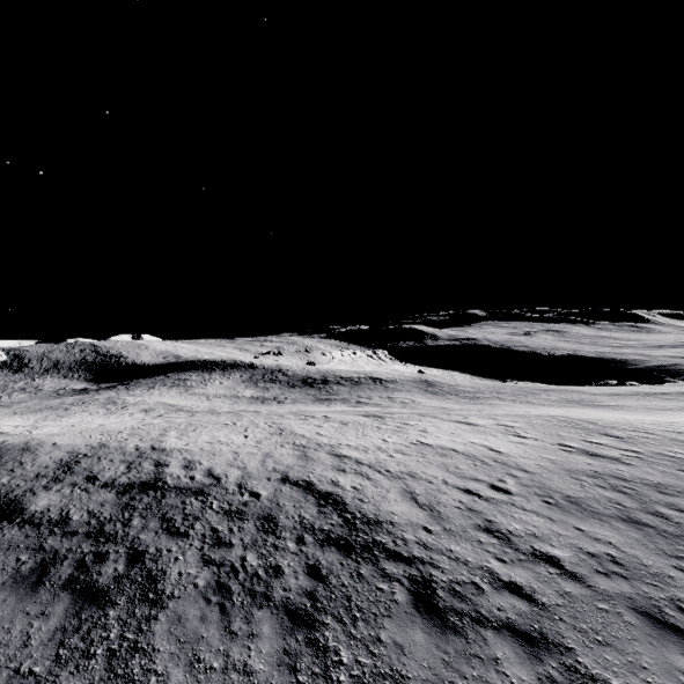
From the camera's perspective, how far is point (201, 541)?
8.82 m

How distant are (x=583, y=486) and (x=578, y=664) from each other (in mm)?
7357

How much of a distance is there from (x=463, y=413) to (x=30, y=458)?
24676 mm

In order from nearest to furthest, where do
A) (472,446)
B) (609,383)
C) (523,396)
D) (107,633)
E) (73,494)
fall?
1. (107,633)
2. (73,494)
3. (472,446)
4. (523,396)
5. (609,383)

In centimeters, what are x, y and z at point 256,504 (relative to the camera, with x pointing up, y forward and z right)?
(-476, 1051, -249)

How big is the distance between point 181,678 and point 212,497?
555cm

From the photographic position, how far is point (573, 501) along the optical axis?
1098 cm

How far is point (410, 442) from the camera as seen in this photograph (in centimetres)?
1658

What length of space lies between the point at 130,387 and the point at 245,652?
7065cm

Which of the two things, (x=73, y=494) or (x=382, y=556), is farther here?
(x=73, y=494)

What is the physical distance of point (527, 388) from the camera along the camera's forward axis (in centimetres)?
6232

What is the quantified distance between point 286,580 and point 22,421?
1500 inches

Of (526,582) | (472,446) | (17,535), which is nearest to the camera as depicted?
(526,582)

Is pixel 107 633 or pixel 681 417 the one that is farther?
pixel 681 417

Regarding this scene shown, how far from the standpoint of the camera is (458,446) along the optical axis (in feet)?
52.6

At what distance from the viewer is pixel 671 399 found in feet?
156

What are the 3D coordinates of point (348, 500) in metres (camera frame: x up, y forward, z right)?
(-4.76, 10.81, 0.19)

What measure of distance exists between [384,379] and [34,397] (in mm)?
65363

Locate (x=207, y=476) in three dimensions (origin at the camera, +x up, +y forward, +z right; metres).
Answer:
(-4.66, 12.35, -4.58)

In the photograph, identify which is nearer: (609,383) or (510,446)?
(510,446)

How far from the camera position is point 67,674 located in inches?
221

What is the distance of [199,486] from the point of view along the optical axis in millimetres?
11559

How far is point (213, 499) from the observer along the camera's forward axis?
35.3 feet
